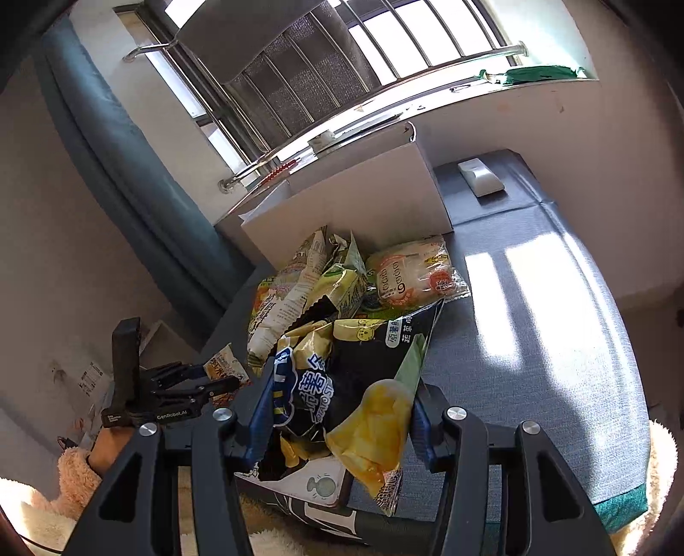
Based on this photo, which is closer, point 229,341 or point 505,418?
point 505,418

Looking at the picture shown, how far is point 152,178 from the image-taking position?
1.965 feet

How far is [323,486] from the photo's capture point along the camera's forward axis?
150 mm

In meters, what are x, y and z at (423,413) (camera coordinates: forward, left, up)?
(0.076, -0.028, -0.038)

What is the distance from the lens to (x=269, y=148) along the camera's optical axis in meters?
1.022

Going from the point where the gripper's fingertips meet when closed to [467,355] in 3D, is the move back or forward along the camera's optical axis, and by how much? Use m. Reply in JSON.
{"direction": "forward", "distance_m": 0.049}

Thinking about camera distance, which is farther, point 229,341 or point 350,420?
point 229,341

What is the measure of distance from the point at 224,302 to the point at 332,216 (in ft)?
2.169

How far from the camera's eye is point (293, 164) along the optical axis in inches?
33.93

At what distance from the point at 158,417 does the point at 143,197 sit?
713mm

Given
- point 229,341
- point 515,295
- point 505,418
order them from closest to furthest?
1. point 505,418
2. point 515,295
3. point 229,341

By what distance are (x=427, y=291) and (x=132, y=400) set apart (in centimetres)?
30.9

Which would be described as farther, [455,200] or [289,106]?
[289,106]

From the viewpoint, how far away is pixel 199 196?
0.826m

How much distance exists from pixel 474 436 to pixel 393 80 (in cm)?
102.2

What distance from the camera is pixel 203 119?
2.831ft

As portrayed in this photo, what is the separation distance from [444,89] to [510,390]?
1.053 metres

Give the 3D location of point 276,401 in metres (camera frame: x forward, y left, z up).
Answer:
(0.094, 0.023, -0.040)

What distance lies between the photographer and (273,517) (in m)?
0.201

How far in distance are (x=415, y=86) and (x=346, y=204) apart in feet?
2.717

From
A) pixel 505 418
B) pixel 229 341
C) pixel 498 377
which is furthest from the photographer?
pixel 229 341

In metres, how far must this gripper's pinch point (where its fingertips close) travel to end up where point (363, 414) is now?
0.046

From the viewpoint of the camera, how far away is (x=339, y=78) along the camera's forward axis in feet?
2.365

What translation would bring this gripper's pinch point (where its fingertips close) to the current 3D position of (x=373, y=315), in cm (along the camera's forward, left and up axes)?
(11.5, -3.4, 1.8)

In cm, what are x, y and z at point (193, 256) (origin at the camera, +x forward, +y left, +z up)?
(74.1, 45.2, 12.3)

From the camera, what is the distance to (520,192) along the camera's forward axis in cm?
26.8

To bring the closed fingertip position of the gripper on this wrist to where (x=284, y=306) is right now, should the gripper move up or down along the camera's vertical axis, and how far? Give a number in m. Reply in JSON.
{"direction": "up", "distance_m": 0.025}
